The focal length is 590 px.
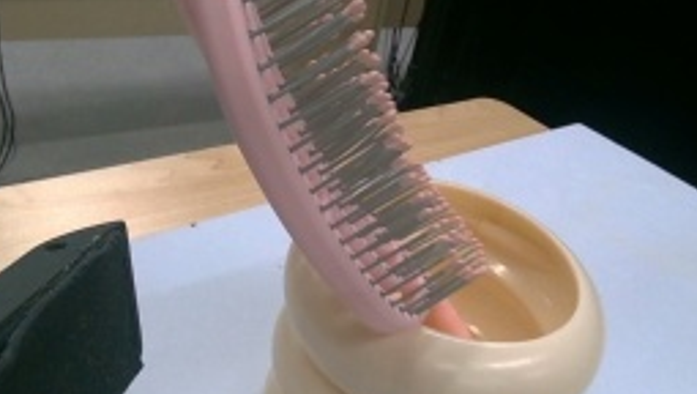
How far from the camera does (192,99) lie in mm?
1924

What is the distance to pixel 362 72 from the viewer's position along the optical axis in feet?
0.341

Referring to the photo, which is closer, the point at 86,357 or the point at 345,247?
the point at 86,357

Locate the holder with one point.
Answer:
[433, 384]

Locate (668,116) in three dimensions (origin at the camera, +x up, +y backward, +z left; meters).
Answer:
(0.151, -1.101, -0.599)

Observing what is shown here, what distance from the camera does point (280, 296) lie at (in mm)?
295

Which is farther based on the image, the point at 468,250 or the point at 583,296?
the point at 583,296

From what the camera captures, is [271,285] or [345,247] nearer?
[345,247]

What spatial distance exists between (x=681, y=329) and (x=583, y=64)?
99.6cm

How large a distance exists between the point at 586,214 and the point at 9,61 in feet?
6.575

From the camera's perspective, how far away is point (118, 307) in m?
0.088

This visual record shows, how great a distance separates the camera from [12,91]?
69.85 inches

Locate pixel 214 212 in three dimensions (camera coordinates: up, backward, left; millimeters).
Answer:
(-10, -373, 84)

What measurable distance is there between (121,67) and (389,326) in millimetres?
2102

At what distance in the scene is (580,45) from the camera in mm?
1215

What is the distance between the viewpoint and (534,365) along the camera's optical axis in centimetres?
15.5

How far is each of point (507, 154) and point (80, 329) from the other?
43.3 centimetres

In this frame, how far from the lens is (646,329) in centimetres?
32.4
